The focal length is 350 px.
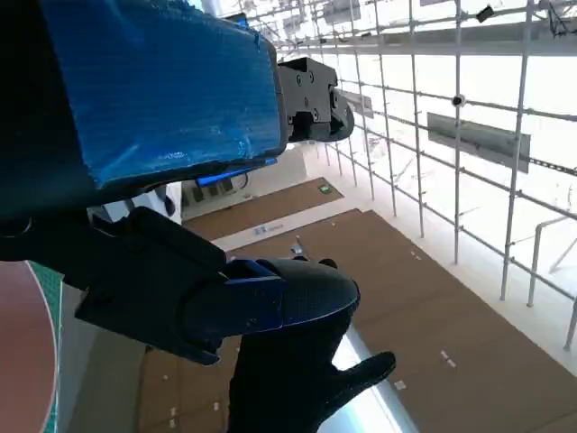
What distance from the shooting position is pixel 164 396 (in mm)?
2422

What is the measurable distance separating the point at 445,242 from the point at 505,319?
3.532 feet

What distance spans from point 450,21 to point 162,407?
3.445 metres

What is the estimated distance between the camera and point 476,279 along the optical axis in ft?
9.719

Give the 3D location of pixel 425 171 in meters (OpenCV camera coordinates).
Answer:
(1.430, -0.487, 3.665)

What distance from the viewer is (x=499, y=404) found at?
6.498 ft

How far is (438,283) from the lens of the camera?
2.858 metres

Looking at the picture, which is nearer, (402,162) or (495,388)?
(495,388)

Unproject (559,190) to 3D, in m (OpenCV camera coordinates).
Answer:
(1.876, -0.193, 2.414)

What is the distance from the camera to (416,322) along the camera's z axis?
2.572 m

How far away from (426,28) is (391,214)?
74.31 inches

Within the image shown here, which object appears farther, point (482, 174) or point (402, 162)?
point (402, 162)

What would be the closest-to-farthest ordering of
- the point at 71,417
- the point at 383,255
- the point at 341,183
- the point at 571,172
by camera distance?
the point at 71,417, the point at 571,172, the point at 383,255, the point at 341,183

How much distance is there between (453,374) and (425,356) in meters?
0.194

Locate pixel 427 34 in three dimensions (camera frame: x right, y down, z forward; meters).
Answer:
(1.159, -1.519, 2.894)

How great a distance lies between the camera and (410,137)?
3693mm

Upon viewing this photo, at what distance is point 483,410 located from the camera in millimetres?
1964

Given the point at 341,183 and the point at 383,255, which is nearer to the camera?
the point at 383,255

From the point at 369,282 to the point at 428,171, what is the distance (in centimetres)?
140.2

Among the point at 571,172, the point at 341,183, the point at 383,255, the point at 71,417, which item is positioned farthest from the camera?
the point at 341,183

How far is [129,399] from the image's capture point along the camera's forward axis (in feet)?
7.504

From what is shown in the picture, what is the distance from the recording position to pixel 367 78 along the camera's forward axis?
4.046 m

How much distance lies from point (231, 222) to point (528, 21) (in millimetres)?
3468
